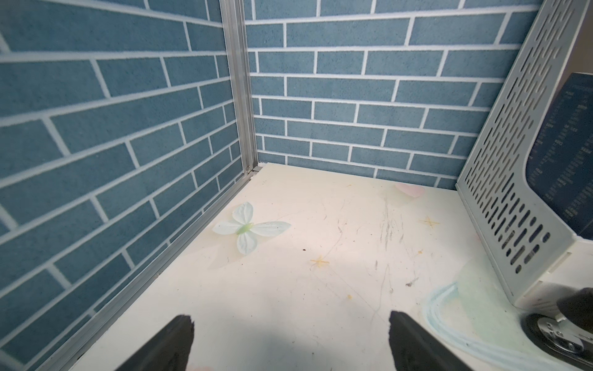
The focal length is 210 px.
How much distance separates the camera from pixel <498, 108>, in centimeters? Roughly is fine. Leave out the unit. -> 33
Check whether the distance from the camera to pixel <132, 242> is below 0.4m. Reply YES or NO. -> YES
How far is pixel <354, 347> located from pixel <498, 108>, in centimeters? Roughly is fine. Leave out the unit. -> 40
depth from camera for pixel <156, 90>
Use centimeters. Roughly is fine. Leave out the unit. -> 29
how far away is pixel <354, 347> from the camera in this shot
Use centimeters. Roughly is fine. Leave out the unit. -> 19
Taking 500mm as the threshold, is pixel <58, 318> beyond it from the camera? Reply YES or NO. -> NO
